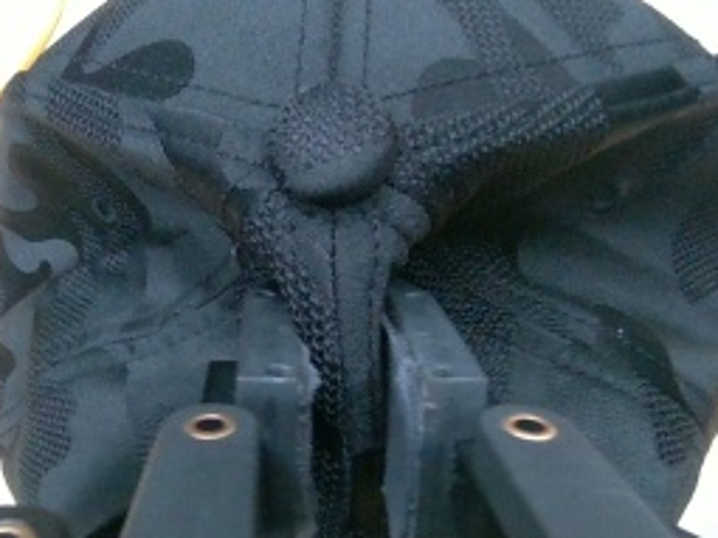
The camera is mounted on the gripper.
Which is farther away in this picture, the spot at pixel (716, 466) or the spot at pixel (359, 283)? Reply in plain English.
Answer: Of the spot at pixel (716, 466) and the spot at pixel (359, 283), the more distant from the viewpoint is the spot at pixel (716, 466).
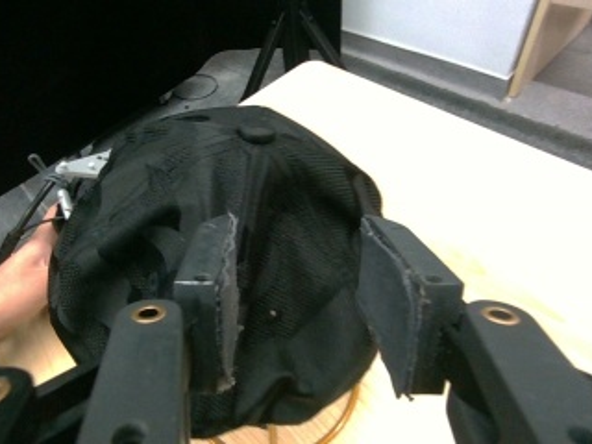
Which is farther away in this picture, the spot at pixel (535, 198) or the spot at pixel (289, 87)? Reply in plain English.
Answer: Of the spot at pixel (535, 198) and the spot at pixel (289, 87), the more distant from the viewpoint is the spot at pixel (289, 87).
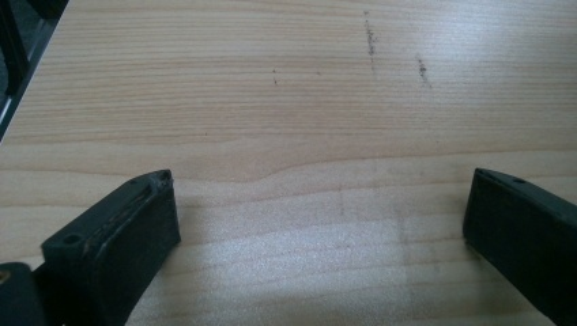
Which is farther away in this picture, the spot at pixel (540, 178) or the spot at pixel (125, 26)? Reply in plain English.
Answer: Of the spot at pixel (540, 178) and the spot at pixel (125, 26), the more distant from the viewpoint is the spot at pixel (125, 26).
